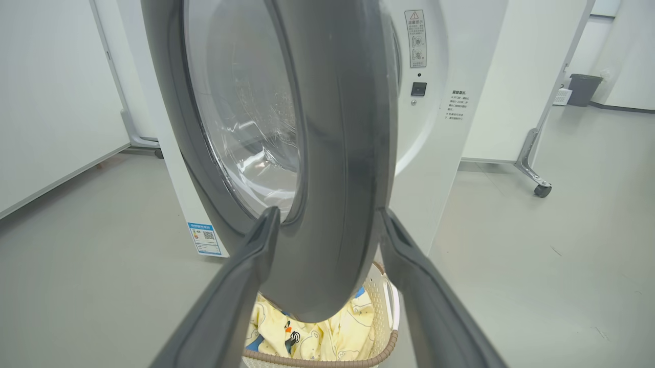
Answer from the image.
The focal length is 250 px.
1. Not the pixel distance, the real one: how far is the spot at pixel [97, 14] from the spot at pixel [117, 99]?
~33.8 cm
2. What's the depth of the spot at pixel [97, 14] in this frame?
~95.9 cm
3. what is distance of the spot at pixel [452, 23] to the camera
~33.8 cm
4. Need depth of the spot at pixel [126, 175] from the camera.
~105.6 cm
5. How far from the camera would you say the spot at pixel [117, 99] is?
~110.5 cm
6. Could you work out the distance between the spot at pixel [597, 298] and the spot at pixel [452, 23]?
~75.5 cm
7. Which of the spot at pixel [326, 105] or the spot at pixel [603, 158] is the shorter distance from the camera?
the spot at pixel [326, 105]
